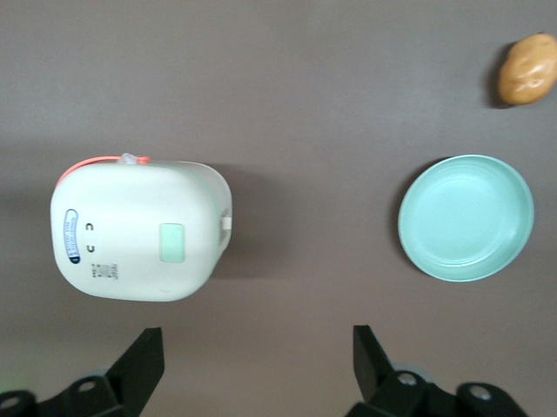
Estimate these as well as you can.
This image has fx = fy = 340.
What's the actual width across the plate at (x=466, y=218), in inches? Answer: 8.0 inches
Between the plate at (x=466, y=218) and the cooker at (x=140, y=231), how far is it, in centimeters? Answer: 46.6 centimeters
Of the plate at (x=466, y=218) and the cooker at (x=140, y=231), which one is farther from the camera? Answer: the plate
